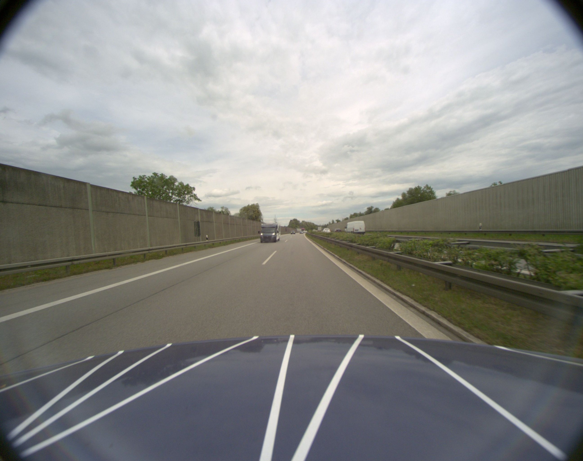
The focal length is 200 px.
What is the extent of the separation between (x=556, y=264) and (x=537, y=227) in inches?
694

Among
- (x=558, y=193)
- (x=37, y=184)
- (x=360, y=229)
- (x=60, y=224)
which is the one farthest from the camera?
(x=360, y=229)

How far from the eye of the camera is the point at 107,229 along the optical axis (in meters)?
11.4

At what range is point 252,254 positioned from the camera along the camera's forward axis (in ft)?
47.4

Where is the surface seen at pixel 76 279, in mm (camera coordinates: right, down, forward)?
(-8256, 1788, 7828)

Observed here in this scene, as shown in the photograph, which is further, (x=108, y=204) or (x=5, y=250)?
(x=108, y=204)

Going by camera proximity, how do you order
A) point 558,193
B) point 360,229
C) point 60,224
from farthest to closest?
point 360,229 > point 558,193 > point 60,224

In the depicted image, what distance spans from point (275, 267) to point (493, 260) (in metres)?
7.07

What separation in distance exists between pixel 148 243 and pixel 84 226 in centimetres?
445

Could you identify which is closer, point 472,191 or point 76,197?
point 76,197

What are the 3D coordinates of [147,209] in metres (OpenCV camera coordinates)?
(-10.42, -1.67, 14.70)

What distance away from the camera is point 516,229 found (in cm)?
1623

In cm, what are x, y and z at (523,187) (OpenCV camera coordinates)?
(1751, -340, 1550)

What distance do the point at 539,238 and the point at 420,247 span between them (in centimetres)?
1386

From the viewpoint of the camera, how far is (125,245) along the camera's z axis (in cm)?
1263

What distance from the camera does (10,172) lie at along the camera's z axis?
767 centimetres

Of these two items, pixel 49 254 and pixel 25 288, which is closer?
pixel 25 288

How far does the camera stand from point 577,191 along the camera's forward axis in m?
12.6

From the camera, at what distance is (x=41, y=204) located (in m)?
8.56

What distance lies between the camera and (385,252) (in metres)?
8.18

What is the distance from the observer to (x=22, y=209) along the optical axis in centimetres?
793

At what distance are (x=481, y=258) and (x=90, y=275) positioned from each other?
13022mm

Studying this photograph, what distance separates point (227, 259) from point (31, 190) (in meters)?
8.37
